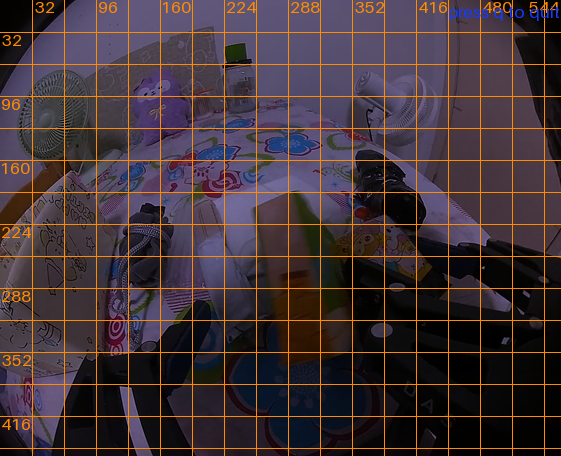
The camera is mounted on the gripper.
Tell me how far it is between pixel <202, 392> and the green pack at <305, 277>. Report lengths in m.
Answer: 0.095 m.
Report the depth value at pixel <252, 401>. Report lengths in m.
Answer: 0.095 m.
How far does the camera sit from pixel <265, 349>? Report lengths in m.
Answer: 0.116 m.
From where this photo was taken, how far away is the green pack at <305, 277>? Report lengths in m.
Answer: 0.080 m.
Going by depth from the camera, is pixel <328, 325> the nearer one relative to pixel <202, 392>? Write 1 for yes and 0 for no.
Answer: 1
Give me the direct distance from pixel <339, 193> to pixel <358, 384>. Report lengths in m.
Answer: 0.169 m.
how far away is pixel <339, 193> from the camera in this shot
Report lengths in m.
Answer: 0.205 m.
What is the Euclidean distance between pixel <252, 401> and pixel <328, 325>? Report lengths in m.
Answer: 0.070 m.
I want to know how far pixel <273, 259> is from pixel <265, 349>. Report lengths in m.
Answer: 0.062 m.
